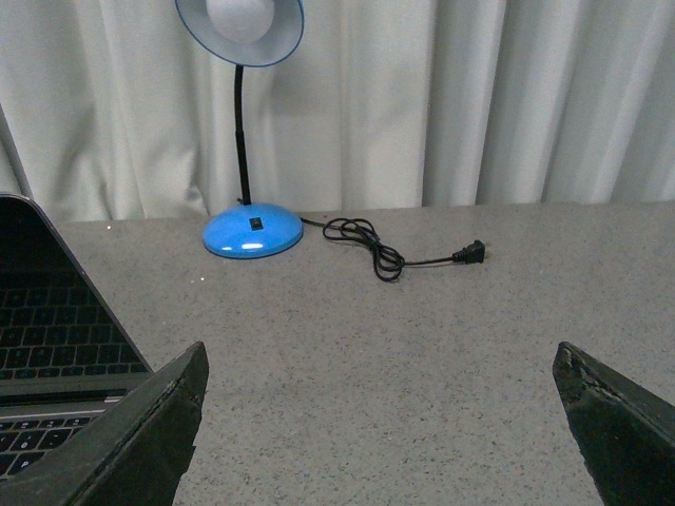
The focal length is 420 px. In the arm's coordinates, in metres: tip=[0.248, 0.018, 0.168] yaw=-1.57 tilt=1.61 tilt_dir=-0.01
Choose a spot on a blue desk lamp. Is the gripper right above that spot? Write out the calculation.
Blue desk lamp: pixel (247, 32)
Going straight down, the gripper lands: below the image
Offset right in the image ≈ -0.087 m
Offset up in the image ≈ 0.346 m
Image right, in the arm's axes = (cos(yaw), sin(yaw)) = (cos(-1.57), sin(-1.57)) = (0.001, -1.000)
Image up, in the arm's axes = (-sin(yaw), cos(yaw)) = (1.000, 0.001)
Move = offset right × image right + offset up × image up = -0.087 × (0.001, -1.000) + 0.346 × (1.000, 0.001) = (0.346, 0.087) m
Target = tip + move = (0.248, 0.018) + (0.346, 0.087) = (0.594, 0.105) m
Distance to move = √(0.346² + 0.087²) = 0.357 m
Lined up (within 0.02 m)? 0.357 ≥ 0.02, so no
